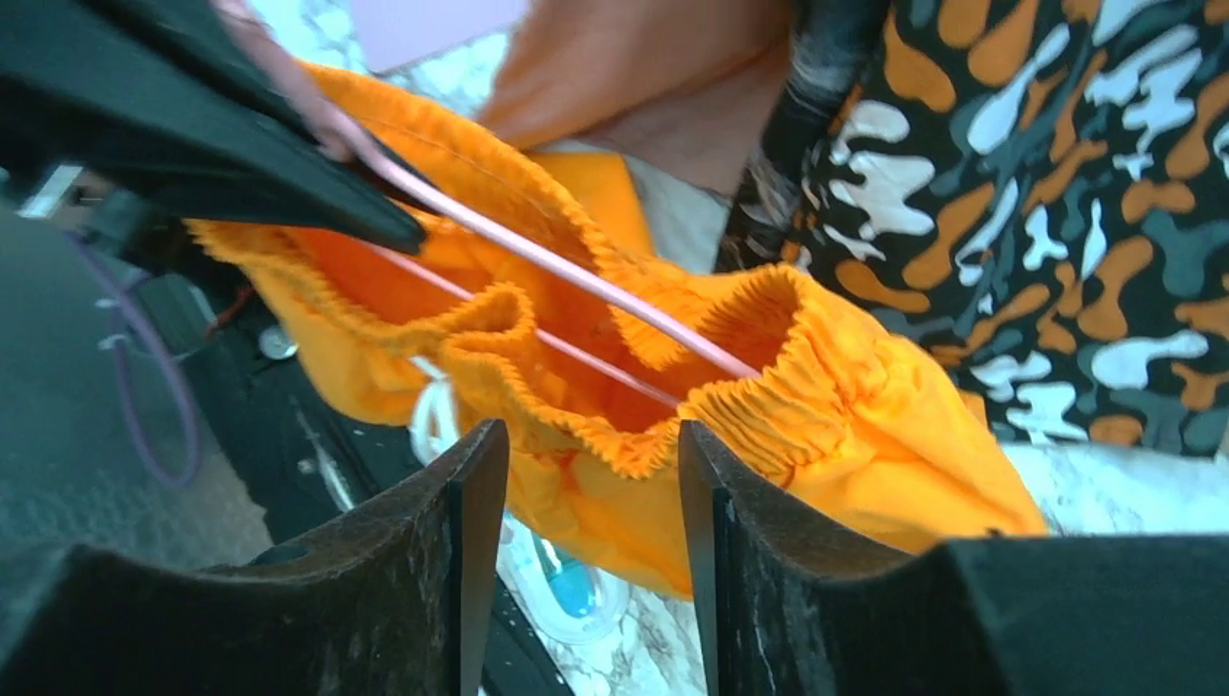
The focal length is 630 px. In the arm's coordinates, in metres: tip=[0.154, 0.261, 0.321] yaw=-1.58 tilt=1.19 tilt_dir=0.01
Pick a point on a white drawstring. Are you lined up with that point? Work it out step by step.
White drawstring: at (432, 421)
Where the gripper would land, going straight down: (604, 448)
Offset right in the image ~ -0.061 m
Offset up in the image ~ 0.016 m
Image right, in the arm's axes = (cos(yaw), sin(yaw)) = (cos(-1.58), sin(-1.58)) = (-0.009, -1.000)
Image up, in the arm's axes = (-sin(yaw), cos(yaw)) = (1.000, -0.009)
Move = offset right * image right + offset up * image up = -0.061 * (-0.009, -1.000) + 0.016 * (1.000, -0.009) = (0.017, 0.061) m
Goal = tip + move = (0.154, 0.261) + (0.017, 0.061) = (0.171, 0.322) m
Length of the move = sqrt(0.017**2 + 0.061**2) = 0.063 m
Lined up (within 0.02 m)? 0.063 >= 0.02, so no
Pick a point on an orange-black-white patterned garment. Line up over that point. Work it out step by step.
Orange-black-white patterned garment: at (987, 174)
Where the gripper would land, going straight down: (604, 448)
Offset right in the image ~ 0.156 m
Offset up in the image ~ 0.122 m
Image right, in the arm's axes = (cos(yaw), sin(yaw)) = (cos(-1.58), sin(-1.58)) = (-0.009, -1.000)
Image up, in the arm's axes = (-sin(yaw), cos(yaw)) = (1.000, -0.009)
Move = offset right * image right + offset up * image up = 0.156 * (-0.009, -1.000) + 0.122 * (1.000, -0.009) = (0.121, -0.157) m
Goal = tip + move = (0.154, 0.261) + (0.121, -0.157) = (0.275, 0.104) m
Length of the move = sqrt(0.121**2 + (-0.157)**2) = 0.198 m
Lined up already (within 0.02 m)? 0.198 >= 0.02, so no
